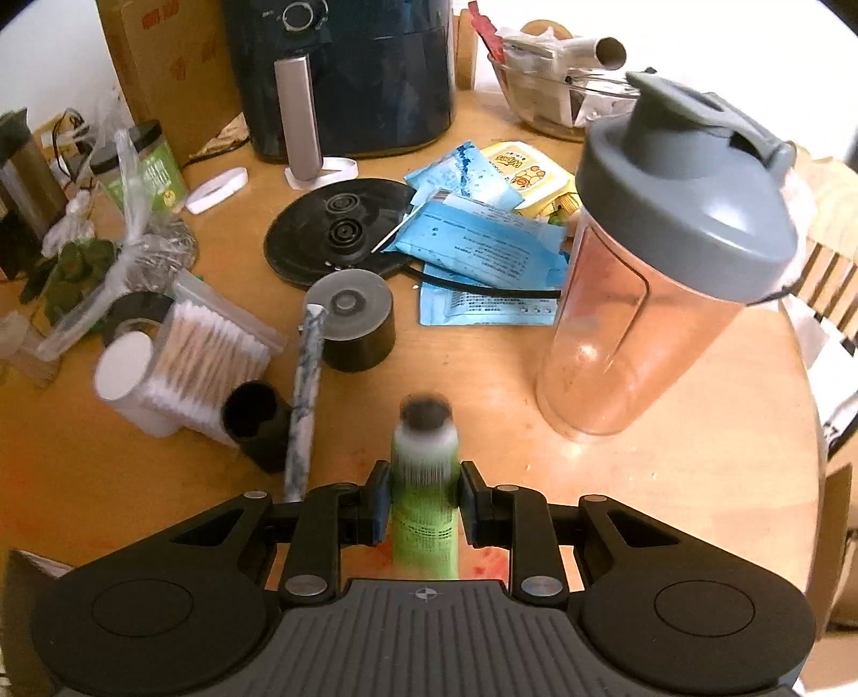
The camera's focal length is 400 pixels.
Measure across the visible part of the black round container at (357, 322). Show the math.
Actual size: about 6.7 cm
Opposite edges: (340, 271), (370, 369)
Size in pixels = sqrt((370 - 340)^2 + (369 - 271)^2) = 102 px
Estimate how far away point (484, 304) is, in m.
0.275
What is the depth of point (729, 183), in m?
0.086
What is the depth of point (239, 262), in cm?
30.5
